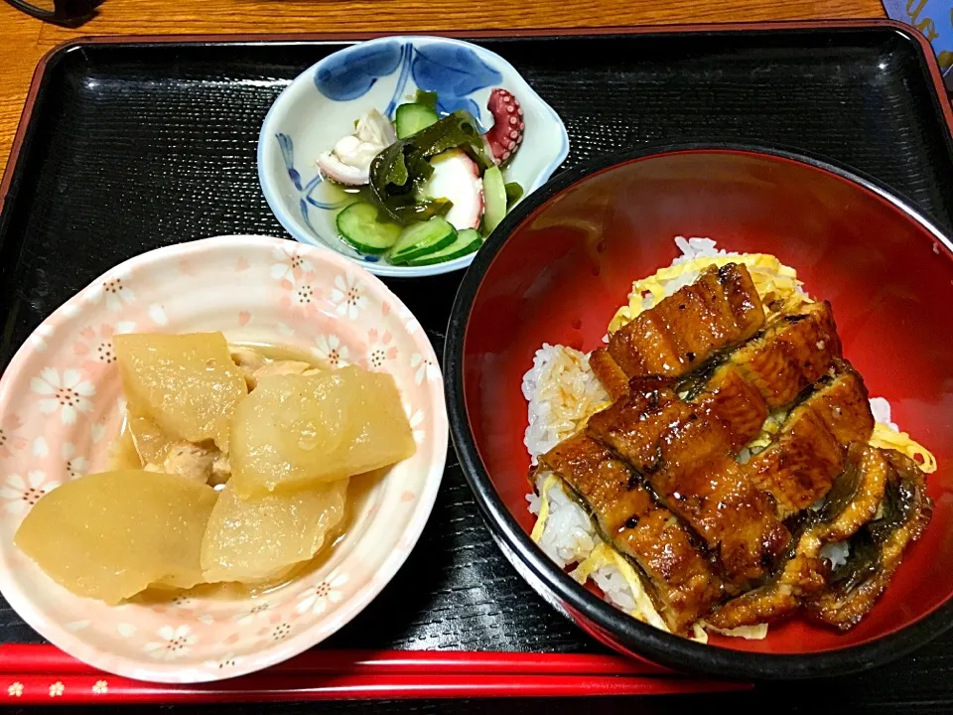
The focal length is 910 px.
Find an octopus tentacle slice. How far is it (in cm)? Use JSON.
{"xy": [504, 125], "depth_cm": 38.8}
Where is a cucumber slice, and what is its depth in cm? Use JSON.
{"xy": [452, 249], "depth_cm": 35.8}
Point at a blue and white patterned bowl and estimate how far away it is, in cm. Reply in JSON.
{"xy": [386, 90], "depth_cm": 40.8}
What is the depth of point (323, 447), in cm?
27.9
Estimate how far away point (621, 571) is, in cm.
28.8
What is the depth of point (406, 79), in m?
0.41
